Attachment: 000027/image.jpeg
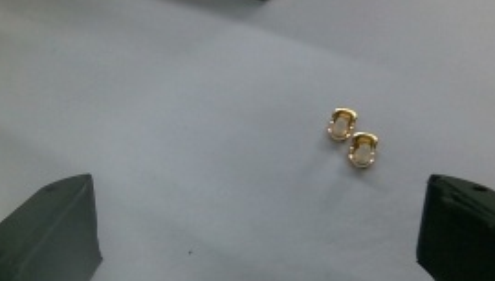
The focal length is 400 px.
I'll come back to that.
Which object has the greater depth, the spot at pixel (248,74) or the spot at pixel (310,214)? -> spot at pixel (248,74)
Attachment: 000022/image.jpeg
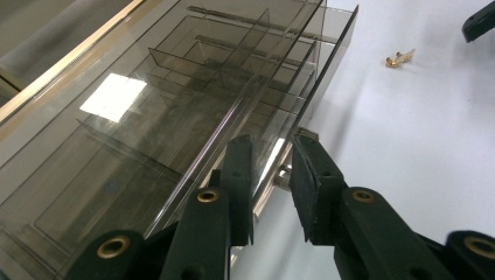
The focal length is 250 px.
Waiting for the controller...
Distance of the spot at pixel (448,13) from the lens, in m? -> 0.30
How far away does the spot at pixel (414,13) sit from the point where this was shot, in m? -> 0.30
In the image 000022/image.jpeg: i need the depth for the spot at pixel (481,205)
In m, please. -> 0.19
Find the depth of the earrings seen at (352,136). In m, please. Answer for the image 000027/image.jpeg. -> 0.16
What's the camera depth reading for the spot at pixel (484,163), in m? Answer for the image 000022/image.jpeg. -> 0.21
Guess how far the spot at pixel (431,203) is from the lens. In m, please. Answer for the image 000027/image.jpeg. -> 0.09
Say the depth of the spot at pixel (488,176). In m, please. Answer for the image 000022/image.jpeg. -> 0.20
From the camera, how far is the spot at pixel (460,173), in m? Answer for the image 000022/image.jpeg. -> 0.20
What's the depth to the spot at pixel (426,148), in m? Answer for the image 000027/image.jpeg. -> 0.16
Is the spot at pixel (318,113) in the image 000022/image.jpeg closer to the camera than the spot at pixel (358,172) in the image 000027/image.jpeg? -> no
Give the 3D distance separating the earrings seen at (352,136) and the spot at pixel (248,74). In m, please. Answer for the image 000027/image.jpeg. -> 0.06
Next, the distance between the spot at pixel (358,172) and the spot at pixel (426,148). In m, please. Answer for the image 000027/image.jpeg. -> 0.03
